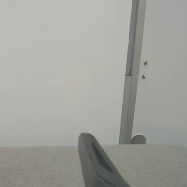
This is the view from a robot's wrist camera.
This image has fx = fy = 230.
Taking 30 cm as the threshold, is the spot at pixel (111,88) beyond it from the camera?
Yes
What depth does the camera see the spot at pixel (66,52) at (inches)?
The depth is 22.5 in.
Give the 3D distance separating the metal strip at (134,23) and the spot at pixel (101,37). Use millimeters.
Approximately 112 mm.
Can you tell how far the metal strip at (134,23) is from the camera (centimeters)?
The depth is 63.7 cm.
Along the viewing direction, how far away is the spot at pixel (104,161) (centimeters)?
It's about 9.2 cm away.
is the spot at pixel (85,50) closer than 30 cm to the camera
No
